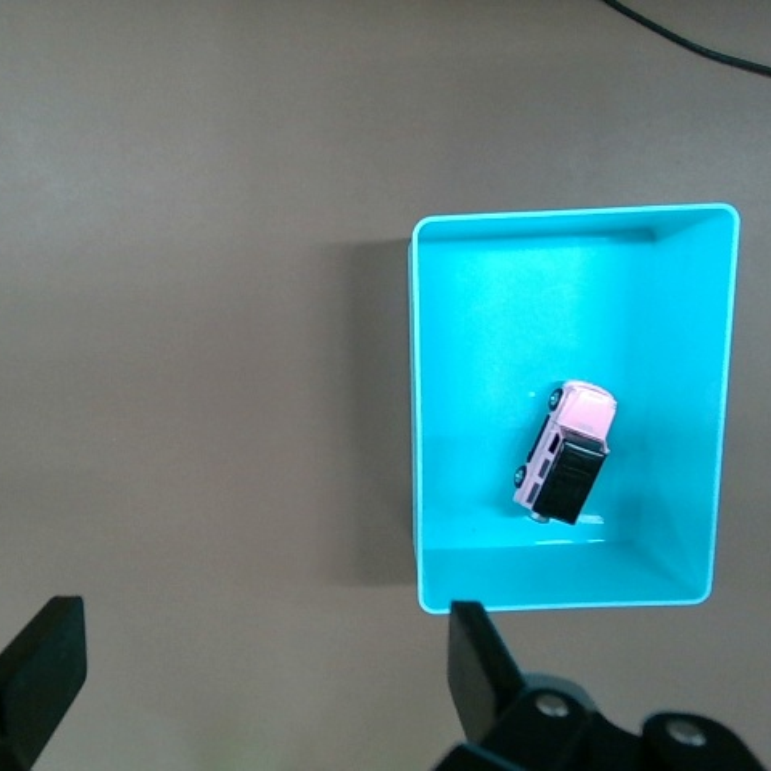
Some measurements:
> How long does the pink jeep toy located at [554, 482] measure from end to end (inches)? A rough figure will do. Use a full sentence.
The longest visible dimension of the pink jeep toy located at [554, 482] is 5 inches.
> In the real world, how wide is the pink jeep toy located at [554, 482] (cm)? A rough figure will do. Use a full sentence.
In reality, the pink jeep toy located at [554, 482] is 6 centimeters wide.
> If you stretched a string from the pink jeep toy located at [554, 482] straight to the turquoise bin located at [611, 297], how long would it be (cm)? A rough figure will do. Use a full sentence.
The distance separating the pink jeep toy located at [554, 482] and the turquoise bin located at [611, 297] is roughly 17 centimeters.
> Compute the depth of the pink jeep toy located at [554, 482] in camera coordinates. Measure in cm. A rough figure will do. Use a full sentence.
From where the picture was taken, the pink jeep toy located at [554, 482] is about 54 centimeters away.
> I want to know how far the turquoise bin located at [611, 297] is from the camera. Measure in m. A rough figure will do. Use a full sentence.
Measured from the camera, the turquoise bin located at [611, 297] is 0.56 meters away.
